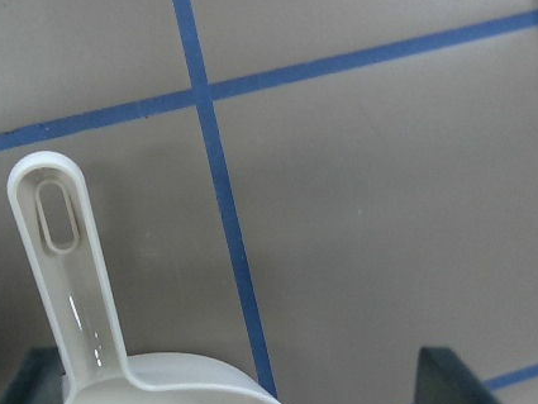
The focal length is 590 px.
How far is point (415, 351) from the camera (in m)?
0.381
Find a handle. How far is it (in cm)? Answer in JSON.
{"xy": [52, 253], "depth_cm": 33.2}
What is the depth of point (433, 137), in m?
0.357
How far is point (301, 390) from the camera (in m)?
0.374
